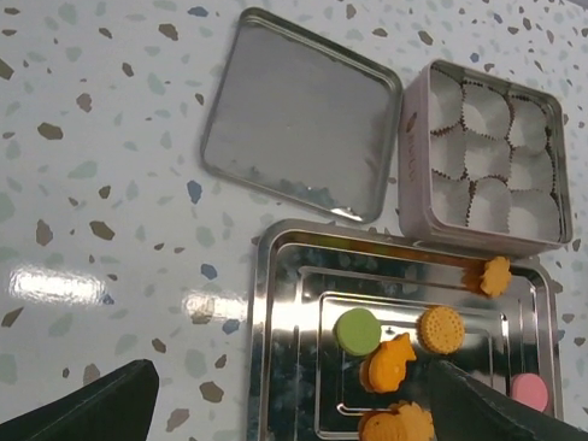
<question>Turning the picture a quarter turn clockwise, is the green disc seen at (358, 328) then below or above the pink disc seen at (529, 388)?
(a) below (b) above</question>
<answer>b</answer>
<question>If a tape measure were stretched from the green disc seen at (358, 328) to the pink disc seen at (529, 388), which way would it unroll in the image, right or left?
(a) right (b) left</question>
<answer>a</answer>
